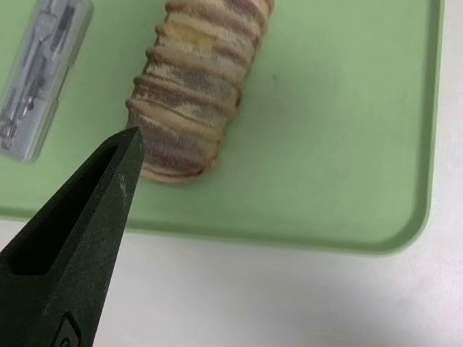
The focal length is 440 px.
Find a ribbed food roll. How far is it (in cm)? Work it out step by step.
Position in the image: (185, 99)
Opposite edges: (146, 52), (242, 91)
Size in the image = √((242 − 146)² + (91 − 52)²) = 104 px
Physical size ≈ 6.5 cm
Distance = focal length × physical size ÷ size in the image = 440 × 6.5 ÷ 104 = 27.5 cm
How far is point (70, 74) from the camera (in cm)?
32.1
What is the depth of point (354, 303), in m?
0.30
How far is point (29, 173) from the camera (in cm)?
32.2
